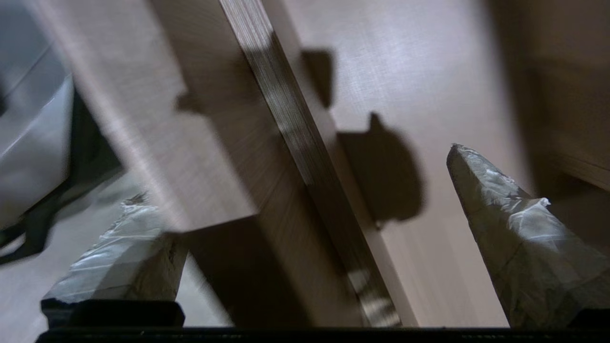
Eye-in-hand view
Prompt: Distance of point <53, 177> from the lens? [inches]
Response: The depth is 15.5 inches.

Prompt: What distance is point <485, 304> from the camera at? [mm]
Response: Depth: 359 millimetres.

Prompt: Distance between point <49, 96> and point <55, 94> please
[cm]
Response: Estimated: 0.7 centimetres.

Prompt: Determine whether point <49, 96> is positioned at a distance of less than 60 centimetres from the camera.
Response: Yes.

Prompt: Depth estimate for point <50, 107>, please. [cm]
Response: 35.2 centimetres.

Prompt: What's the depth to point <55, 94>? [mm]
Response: Around 348 millimetres.

